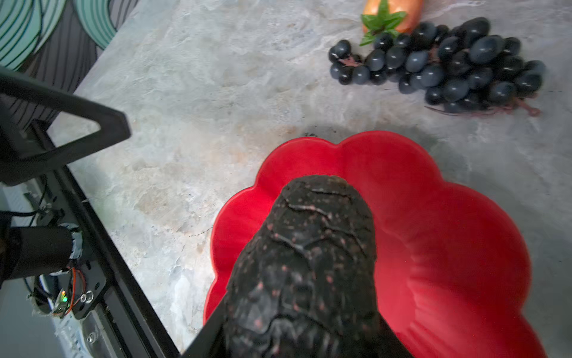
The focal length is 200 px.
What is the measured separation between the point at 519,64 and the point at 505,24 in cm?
9.1

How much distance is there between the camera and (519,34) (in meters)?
0.204

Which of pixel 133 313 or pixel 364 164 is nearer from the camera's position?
pixel 364 164

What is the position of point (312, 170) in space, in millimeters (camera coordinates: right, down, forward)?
(18, -6, 204)

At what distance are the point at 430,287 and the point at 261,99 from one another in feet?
0.889

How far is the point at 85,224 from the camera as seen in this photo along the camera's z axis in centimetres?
31.8

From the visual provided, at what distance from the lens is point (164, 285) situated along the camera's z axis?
0.263 meters

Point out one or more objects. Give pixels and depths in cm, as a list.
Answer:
- red flower-shaped fruit bowl [449,231]: 16.5 cm

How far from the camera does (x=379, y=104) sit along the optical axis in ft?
0.755

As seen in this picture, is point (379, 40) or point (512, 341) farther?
point (379, 40)

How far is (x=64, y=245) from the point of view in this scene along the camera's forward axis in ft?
0.940

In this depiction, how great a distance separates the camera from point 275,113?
267 mm

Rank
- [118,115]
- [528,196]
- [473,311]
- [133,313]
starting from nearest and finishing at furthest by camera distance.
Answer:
1. [118,115]
2. [473,311]
3. [528,196]
4. [133,313]

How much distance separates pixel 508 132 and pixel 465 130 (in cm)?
3.4

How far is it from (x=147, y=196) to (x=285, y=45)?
0.289 metres

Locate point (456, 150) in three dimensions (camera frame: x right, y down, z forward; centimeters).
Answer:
(16.1, -2.4, 20.0)

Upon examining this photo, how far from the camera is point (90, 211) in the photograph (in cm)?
32.7

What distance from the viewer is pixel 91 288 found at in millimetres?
280
